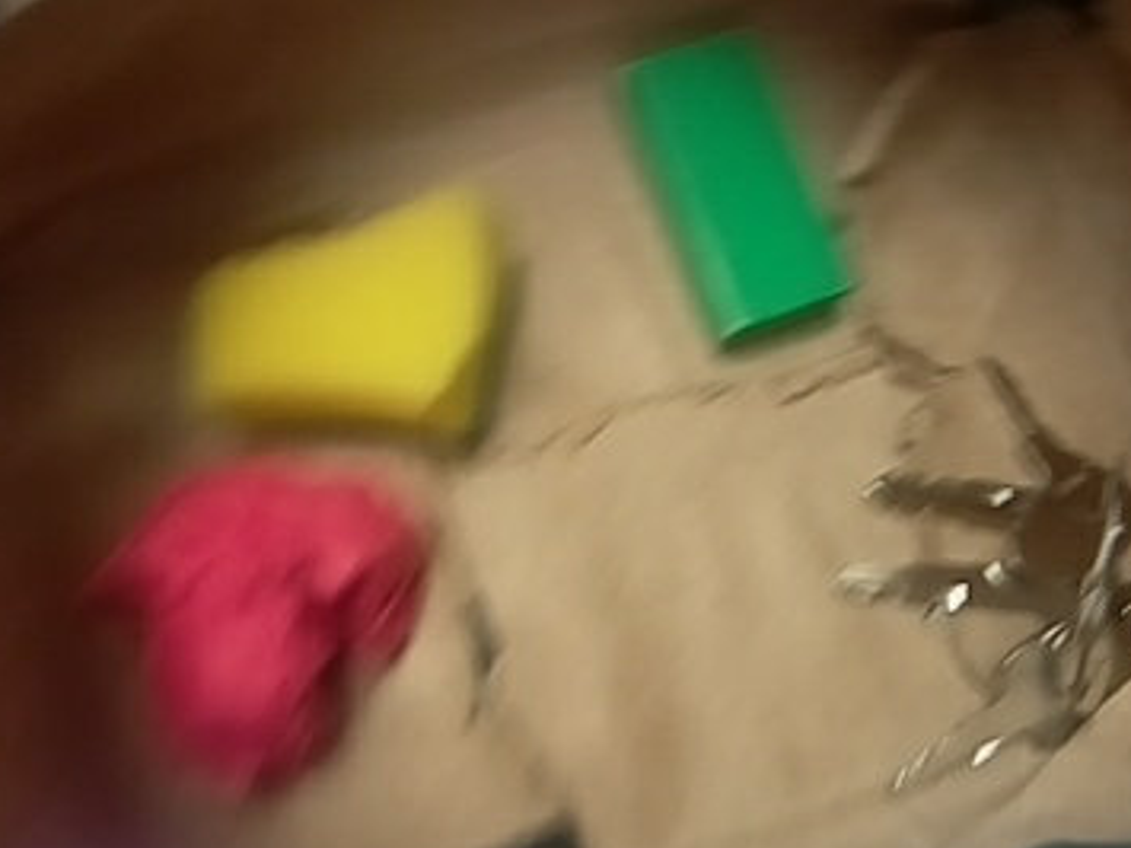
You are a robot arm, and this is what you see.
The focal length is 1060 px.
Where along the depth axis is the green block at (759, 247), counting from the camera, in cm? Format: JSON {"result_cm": 21.4}
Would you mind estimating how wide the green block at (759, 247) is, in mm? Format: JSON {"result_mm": 29}
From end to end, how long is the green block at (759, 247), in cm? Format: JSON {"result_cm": 6.4}
